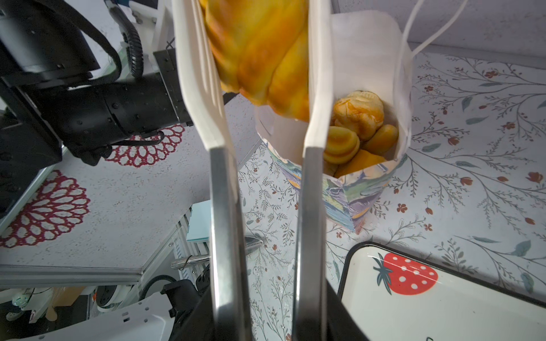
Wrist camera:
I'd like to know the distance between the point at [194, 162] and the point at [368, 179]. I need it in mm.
537

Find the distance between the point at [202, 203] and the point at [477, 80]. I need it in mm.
694

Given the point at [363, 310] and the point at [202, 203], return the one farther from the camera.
point at [202, 203]

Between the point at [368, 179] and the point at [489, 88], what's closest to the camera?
point at [368, 179]

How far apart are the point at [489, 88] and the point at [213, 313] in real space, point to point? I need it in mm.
551

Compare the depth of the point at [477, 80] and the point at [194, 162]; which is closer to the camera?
point at [477, 80]

